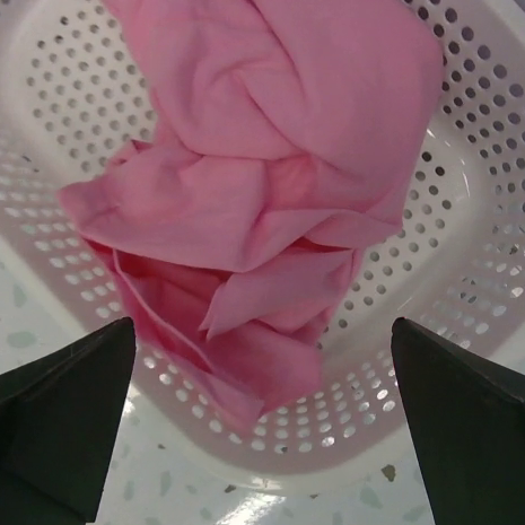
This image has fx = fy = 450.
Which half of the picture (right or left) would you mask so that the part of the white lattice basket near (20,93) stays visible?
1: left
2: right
2: right
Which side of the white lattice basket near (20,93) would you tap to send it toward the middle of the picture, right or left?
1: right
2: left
2: left
